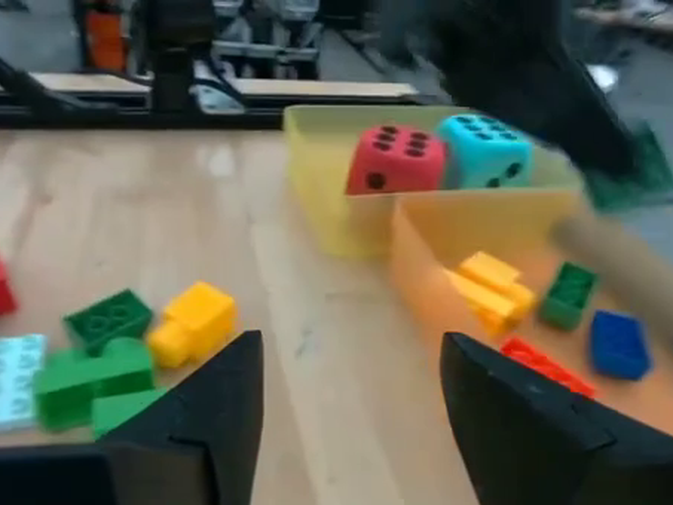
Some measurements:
Facing the camera, which way do I nudge the small green brick at (116, 318) so it gets nearer the yellow brick at (482, 268), my right or left?
a. right
b. left
-> b
Which way should the wrist shift in the image, right or left, to go from hovering above the small green brick at (116, 318) to hovering above the yellow brick at (482, 268)?
a. right
b. left
-> a
